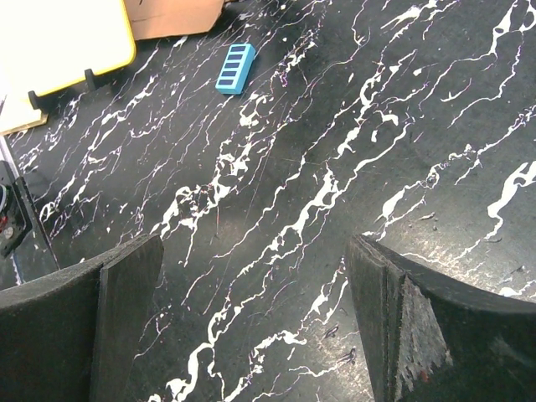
Distance of the small blue ribbed block @ 240,54 from the lens (centimeters)? Reply in plain English.
37.6 centimetres from the camera.
Actual length of the small blue ribbed block @ 240,54, please. I need it in centimeters. Reply in plain English.
Roughly 6.2 centimetres at its longest.
What's the distance to the cardboard @ 155,18 from the camera position (centimeters)? Reply in plain English.
It's roughly 49.7 centimetres from the lens.
In the actual world, the small blue ribbed block @ 240,54 is how far from the cardboard @ 155,18 (centimeters)? Reply in plain English.
approx 21.6 centimetres
